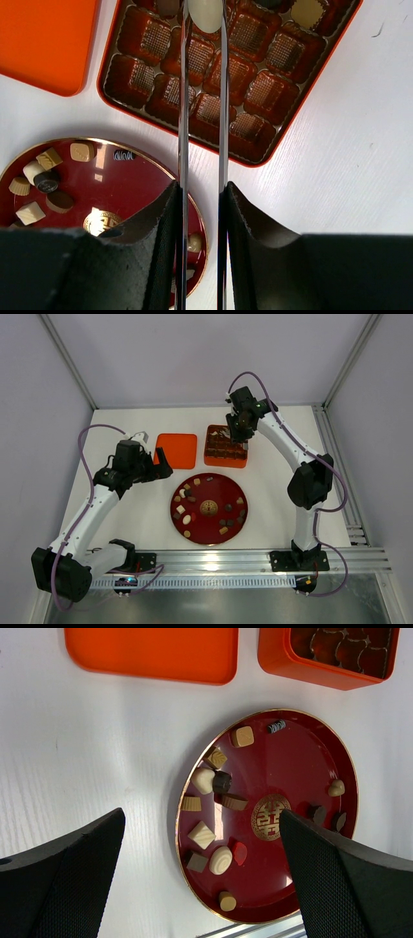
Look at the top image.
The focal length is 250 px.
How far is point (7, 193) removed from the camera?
0.341 meters

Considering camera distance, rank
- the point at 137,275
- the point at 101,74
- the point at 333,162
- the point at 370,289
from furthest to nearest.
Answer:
the point at 333,162
the point at 101,74
the point at 137,275
the point at 370,289

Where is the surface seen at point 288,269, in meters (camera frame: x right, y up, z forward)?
(0.013, -0.019, 0.041)

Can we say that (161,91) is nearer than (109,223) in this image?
Yes

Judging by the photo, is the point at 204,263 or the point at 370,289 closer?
the point at 370,289

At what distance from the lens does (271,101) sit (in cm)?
25.5

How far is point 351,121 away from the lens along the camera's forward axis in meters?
0.284

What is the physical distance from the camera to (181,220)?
12.9 cm

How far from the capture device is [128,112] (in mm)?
242

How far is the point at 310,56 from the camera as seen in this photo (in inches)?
9.23

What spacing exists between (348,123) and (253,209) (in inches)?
9.53

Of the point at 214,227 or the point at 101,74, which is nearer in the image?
the point at 101,74

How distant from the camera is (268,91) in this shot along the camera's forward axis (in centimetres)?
25.8

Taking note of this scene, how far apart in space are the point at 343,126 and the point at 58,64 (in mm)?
334

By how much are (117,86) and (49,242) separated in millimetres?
248

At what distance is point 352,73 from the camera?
26.6cm

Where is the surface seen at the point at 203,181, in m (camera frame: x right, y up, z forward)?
(-0.005, -0.034, 0.327)

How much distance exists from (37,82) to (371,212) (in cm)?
44.4

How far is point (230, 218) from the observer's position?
0.094 metres

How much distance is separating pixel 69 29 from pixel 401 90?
36.4 cm

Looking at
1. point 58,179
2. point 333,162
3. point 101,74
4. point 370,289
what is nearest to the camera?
point 370,289

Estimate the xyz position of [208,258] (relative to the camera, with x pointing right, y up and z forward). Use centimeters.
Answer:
(0.2, -15.3, 37.1)

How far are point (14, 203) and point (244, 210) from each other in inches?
15.27
